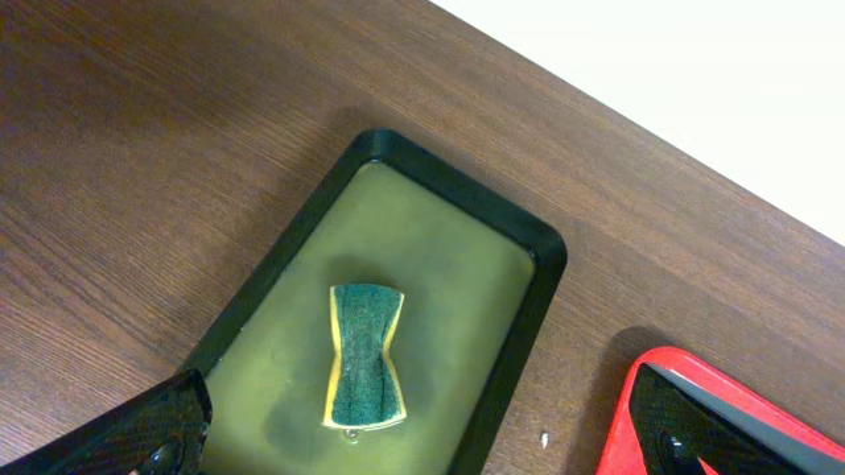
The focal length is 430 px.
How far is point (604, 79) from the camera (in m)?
0.440
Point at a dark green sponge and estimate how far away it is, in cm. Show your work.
Location: (365, 404)
Edge pixels: (365, 284), (365, 429)
Span in the image = 429 - 284 = 145 px
True span ≈ 9.4 cm
Depth = focal length × true span / span in the image = 430 × 9.4 / 145 = 27.9 cm
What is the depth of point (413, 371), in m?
0.315
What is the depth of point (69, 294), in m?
0.285
